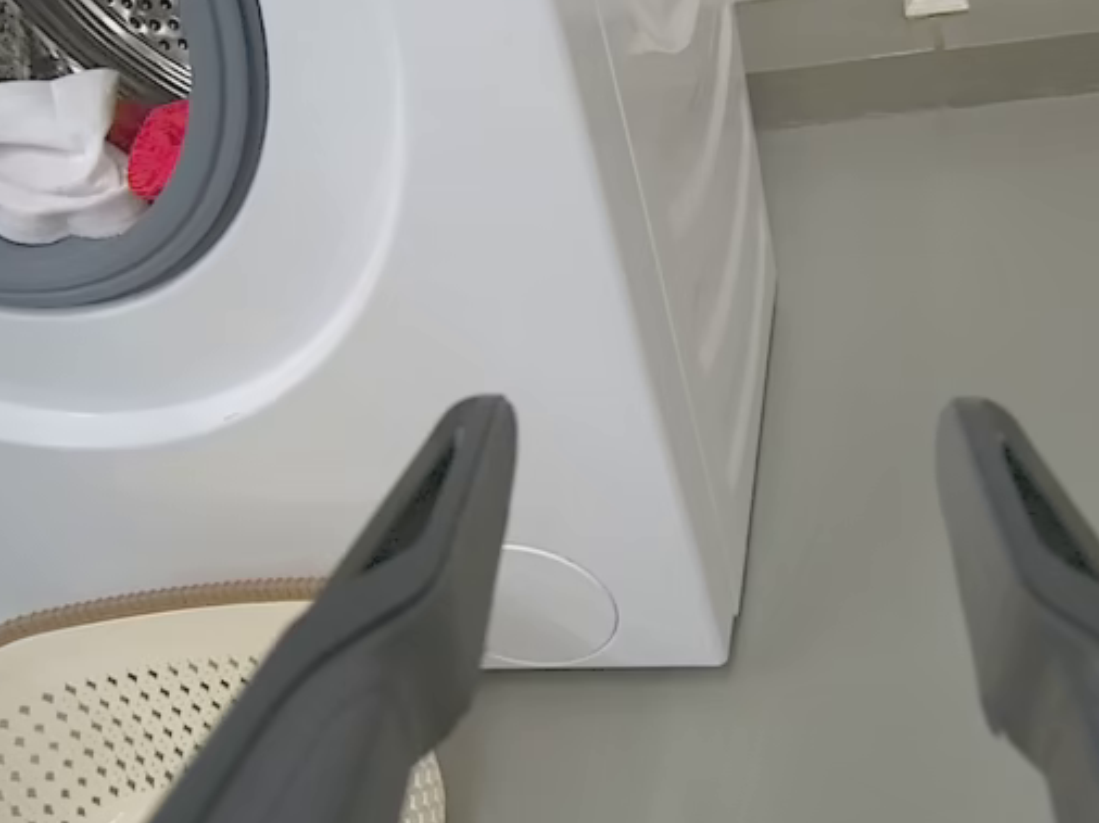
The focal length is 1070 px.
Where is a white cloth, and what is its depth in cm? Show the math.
Position in the image: (31, 161)
Endpoints: (19, 81), (19, 242)
Size in pixels = 242 − 81 = 161 px
Physical size ≈ 8.7 cm
Distance = focal length × physical size / size in pixels = 1070 × 8.7 / 161 = 57.8 cm
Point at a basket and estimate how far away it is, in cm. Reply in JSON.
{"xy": [59, 715], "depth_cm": 62.5}
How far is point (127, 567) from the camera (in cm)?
64.6
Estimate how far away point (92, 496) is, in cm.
60.9
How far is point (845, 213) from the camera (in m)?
1.091
